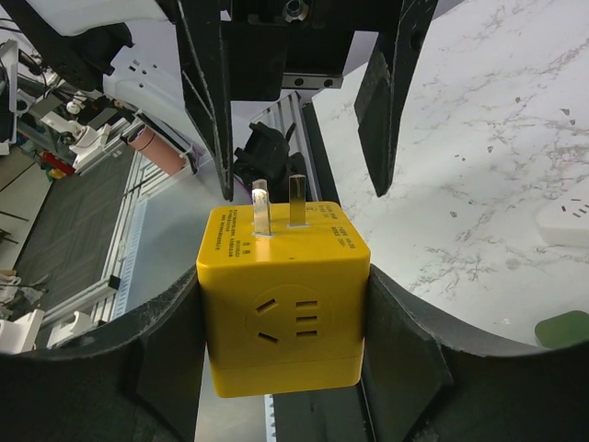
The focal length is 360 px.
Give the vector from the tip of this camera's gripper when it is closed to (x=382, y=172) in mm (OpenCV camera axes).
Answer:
(51, -48, 50)

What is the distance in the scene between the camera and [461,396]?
62mm

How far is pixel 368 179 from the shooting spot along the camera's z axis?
1.838 feet

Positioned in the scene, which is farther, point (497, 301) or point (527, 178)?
point (527, 178)

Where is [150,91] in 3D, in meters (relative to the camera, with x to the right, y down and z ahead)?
(-0.181, -0.166, 0.456)

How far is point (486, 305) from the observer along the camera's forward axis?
1.237 ft

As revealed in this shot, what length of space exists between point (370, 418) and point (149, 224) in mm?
695

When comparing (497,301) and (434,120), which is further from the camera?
(434,120)

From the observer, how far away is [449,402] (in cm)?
6.6

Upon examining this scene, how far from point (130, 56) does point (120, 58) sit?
0.044 feet

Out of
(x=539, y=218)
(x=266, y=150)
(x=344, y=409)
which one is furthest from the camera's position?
(x=266, y=150)

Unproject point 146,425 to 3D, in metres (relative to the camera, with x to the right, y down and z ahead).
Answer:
(-0.032, 0.045, 0.078)

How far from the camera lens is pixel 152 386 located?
3.19 inches

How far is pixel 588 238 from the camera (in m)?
0.342

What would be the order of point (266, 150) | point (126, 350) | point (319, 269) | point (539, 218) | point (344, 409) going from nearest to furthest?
point (126, 350) → point (319, 269) → point (539, 218) → point (344, 409) → point (266, 150)

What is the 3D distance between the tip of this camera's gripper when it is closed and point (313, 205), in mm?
33

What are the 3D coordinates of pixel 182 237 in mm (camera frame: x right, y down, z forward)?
(-236, 33, 772)

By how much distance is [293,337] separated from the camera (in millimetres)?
128

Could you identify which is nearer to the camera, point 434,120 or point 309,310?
point 309,310

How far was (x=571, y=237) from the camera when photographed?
1.154 ft

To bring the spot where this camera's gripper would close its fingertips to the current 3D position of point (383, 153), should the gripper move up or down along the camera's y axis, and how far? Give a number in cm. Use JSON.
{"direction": "up", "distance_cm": 5.8}

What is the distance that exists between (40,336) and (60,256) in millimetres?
2881

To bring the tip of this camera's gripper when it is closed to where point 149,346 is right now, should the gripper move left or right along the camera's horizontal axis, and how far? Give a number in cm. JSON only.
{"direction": "left", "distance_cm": 3.0}

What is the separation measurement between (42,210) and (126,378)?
17.490 ft

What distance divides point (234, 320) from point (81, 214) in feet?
13.227

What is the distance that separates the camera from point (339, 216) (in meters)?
0.151
